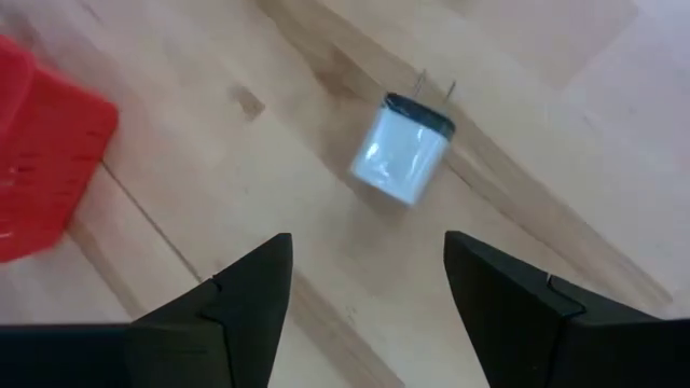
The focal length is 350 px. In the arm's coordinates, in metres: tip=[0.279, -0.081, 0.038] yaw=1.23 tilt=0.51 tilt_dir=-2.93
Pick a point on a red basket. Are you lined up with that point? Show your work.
Red basket: pixel (58, 120)
Where the gripper would land: (401, 238)
Offset right in the picture ≈ -0.147 m
Offset up in the picture ≈ 0.052 m
Picture right, in the arm's axes = (cos(yaw), sin(yaw)) = (cos(1.23), sin(1.23)) = (0.334, 0.942)
Picture up, in the arm's axes = (-sin(yaw), cos(yaw)) = (-0.942, 0.334)
Move = offset right × picture right + offset up × picture up = -0.147 × (0.334, 0.942) + 0.052 × (-0.942, 0.334) = (-0.098, -0.121) m
New position = tip + move = (0.279, -0.081) + (-0.098, -0.121) = (0.181, -0.202) m
Length of the move = √((-0.098)² + (-0.121)²) = 0.156 m
Lined up (within 0.02 m)? 0.156 ≥ 0.02, so no
